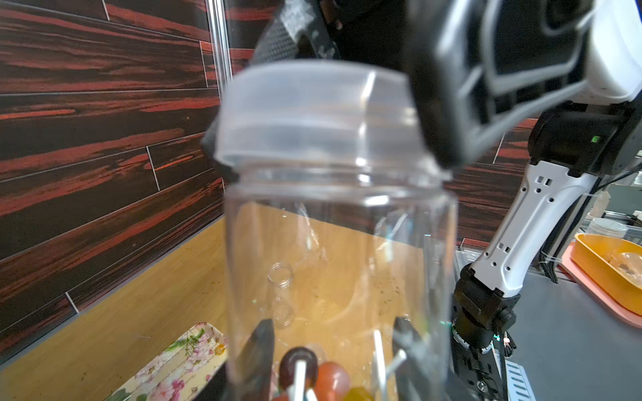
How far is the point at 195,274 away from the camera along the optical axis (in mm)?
552

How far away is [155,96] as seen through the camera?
20.87 inches

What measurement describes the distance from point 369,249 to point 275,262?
0.085ft

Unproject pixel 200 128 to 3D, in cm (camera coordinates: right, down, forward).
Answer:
(-38.0, -20.6, 66.4)

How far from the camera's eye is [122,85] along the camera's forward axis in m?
0.464

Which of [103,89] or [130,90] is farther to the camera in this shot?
[130,90]

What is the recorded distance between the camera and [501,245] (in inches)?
13.57

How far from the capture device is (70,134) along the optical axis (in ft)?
1.322

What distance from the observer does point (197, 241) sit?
0.658 m

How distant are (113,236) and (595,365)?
997 millimetres

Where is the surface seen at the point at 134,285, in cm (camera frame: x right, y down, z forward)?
(-44.4, 17.5, 51.2)

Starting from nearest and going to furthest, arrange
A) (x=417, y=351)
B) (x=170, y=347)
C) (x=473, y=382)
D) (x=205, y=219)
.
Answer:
(x=417, y=351) < (x=473, y=382) < (x=170, y=347) < (x=205, y=219)

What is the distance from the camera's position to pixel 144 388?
34.5 cm

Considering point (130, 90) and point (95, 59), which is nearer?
point (95, 59)

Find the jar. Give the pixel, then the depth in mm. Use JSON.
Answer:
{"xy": [340, 260], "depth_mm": 60}

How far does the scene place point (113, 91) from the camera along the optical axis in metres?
0.453

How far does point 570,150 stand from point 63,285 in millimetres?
844

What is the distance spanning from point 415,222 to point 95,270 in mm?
673
